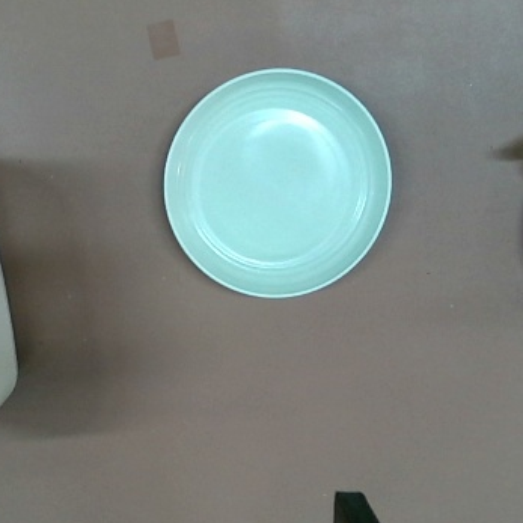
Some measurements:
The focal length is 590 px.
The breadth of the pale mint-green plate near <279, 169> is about 20.0 cm.
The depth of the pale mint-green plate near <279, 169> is 52.7 cm.
